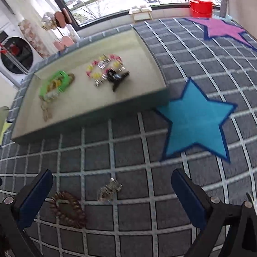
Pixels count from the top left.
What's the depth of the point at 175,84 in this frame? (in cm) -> 19.9
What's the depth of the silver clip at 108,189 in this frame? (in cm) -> 15.3
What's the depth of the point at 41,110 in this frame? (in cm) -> 25.4
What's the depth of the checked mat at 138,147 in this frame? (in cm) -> 17.0
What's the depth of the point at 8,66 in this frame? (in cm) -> 92.2
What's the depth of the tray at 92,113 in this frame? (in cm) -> 17.6
